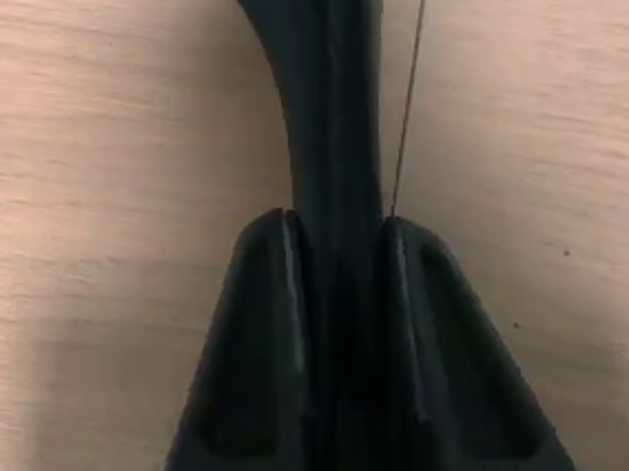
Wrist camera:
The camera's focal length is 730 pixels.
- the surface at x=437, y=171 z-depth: 0.160 m.
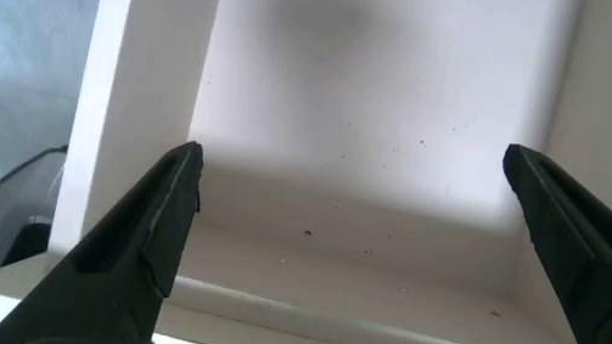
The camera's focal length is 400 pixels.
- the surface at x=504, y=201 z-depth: 0.357 m.
